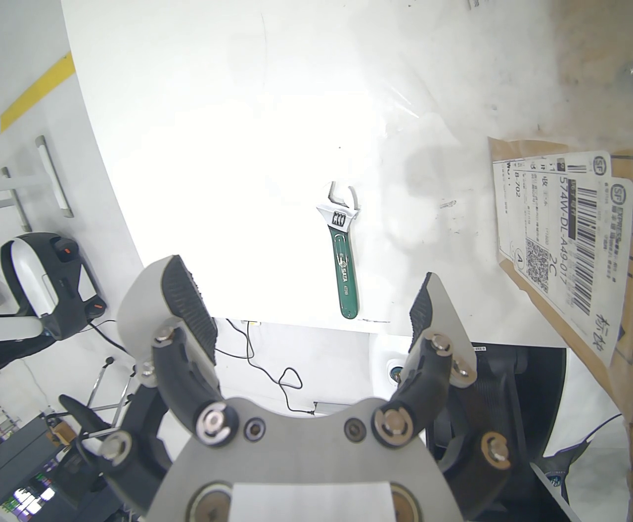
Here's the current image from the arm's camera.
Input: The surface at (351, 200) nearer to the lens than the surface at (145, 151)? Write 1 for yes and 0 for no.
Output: 1
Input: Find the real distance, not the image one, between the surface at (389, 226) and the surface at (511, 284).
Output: 12.6 cm.
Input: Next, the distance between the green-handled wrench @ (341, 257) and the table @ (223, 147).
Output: 17.4 cm.
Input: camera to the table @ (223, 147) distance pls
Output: 25.2 cm.
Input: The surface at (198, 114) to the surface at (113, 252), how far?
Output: 153.9 cm.
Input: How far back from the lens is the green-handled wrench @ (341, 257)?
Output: 25.3 cm.
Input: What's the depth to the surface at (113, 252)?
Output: 137.0 cm.
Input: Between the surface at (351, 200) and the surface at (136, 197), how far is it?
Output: 29.9 cm.
